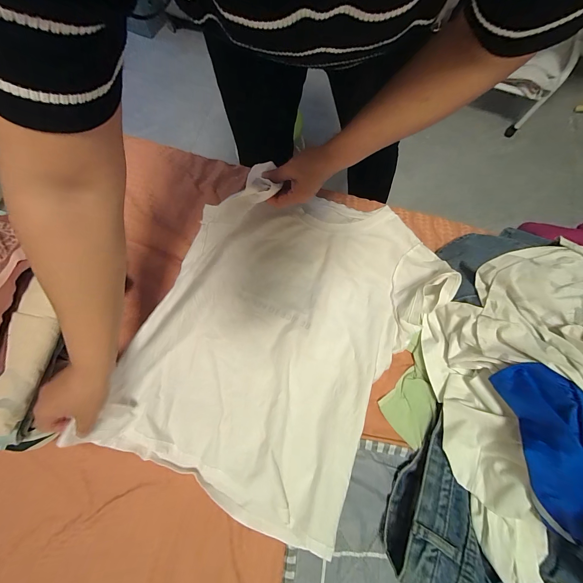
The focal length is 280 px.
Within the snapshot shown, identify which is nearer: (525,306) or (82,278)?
(82,278)

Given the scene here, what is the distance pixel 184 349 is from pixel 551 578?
574 millimetres

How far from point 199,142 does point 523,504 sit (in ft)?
4.719

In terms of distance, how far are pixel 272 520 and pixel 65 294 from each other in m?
0.410

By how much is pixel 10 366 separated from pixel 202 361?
0.811 feet

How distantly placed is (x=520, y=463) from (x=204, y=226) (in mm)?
523

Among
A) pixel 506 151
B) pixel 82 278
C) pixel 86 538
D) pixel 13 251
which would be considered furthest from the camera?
pixel 506 151

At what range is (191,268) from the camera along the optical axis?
0.428 m

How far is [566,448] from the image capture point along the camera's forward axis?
0.307m

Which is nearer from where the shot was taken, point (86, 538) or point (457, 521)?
point (457, 521)

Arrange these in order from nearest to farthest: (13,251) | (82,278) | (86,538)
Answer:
(82,278) → (13,251) → (86,538)

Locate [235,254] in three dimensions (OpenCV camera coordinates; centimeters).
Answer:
(-10.7, -7.0, 51.1)

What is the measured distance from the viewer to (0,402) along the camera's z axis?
33.1cm

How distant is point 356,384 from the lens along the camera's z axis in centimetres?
44.9

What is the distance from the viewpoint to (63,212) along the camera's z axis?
232 mm

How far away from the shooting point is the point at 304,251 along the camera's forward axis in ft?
1.735

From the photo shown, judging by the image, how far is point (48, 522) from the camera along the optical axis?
1.375 feet

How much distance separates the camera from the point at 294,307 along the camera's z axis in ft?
1.641

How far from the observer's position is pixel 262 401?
1.494ft

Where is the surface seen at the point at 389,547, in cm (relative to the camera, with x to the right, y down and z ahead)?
(13.7, 36.1, 40.1)

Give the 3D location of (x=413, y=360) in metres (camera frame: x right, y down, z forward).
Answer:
(0.210, 0.119, 0.487)

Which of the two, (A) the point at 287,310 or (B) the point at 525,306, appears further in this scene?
(A) the point at 287,310

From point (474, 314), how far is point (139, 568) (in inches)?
24.81
